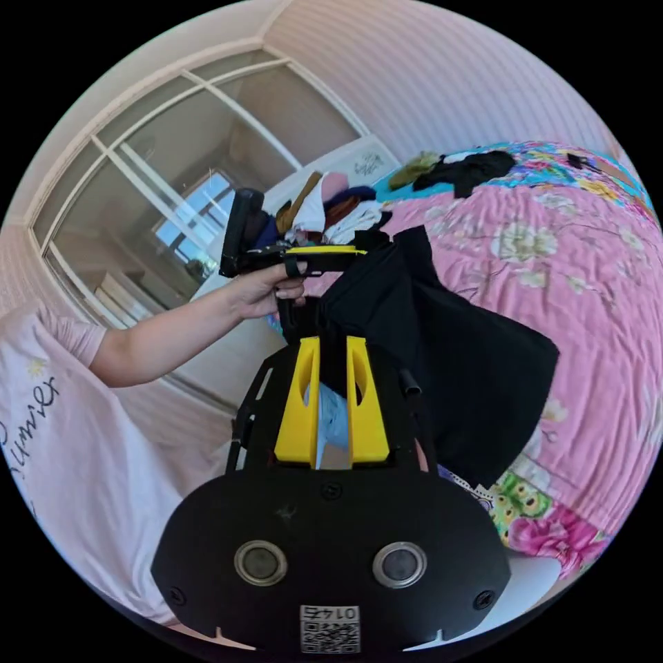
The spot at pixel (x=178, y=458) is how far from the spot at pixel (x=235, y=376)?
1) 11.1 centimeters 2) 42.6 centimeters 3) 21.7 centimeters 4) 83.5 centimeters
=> 4
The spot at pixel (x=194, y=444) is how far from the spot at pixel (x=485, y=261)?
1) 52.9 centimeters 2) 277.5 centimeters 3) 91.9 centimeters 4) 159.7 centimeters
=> 4
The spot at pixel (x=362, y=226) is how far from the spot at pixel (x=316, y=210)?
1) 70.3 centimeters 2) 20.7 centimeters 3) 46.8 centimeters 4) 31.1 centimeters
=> 2
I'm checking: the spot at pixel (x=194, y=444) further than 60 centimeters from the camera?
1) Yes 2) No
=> 1
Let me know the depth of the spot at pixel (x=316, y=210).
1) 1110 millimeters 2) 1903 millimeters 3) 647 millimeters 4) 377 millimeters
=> 3
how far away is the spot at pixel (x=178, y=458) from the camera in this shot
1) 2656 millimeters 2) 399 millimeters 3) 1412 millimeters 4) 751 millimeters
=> 4
